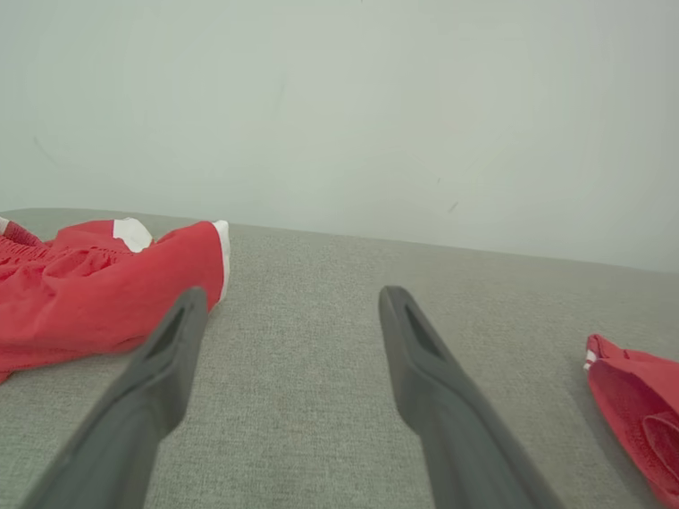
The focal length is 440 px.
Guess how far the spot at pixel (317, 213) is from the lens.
Approx. 25.4 inches.
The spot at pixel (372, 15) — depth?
Approx. 21.9 inches.
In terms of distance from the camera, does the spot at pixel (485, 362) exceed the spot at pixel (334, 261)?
No.
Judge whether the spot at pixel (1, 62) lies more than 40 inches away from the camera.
No.
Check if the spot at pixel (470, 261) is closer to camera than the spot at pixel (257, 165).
Yes.
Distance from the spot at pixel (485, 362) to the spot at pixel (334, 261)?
Approx. 6.2 inches.
